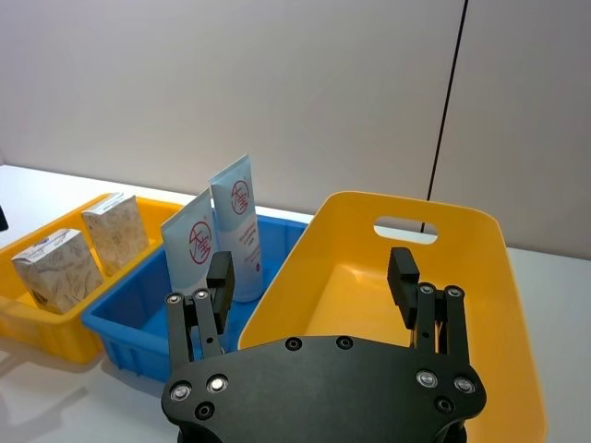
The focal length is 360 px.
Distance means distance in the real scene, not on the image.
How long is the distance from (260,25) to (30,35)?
1.489ft

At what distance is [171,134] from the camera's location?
2.210 feet

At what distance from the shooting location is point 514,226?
57.5cm

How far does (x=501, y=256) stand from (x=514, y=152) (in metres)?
0.24

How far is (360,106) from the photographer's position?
553 millimetres

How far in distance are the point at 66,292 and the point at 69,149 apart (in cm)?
50.9

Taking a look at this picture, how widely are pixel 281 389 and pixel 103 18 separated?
2.315ft

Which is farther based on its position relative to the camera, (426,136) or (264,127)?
(264,127)

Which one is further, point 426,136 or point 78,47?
point 78,47

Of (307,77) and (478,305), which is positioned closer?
(478,305)

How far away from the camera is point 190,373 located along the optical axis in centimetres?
11.5

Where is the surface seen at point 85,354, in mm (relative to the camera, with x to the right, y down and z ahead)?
(-220, 141, 374)

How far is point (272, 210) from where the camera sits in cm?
68.2

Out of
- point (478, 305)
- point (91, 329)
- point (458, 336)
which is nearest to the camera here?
point (458, 336)

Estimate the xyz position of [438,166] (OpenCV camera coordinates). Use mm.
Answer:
(220, -83, 565)

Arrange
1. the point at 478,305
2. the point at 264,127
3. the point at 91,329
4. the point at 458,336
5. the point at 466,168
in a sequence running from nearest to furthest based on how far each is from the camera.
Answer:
the point at 458,336 < the point at 91,329 < the point at 478,305 < the point at 466,168 < the point at 264,127

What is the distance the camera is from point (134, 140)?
0.71 metres

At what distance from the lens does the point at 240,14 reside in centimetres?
53.7

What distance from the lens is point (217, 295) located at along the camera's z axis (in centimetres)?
16.1

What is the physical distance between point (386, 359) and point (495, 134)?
0.51 m

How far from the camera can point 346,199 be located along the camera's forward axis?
1.530 feet

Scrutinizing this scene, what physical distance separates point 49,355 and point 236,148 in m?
0.41

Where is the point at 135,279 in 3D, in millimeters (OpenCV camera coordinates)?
(-177, 65, 396)
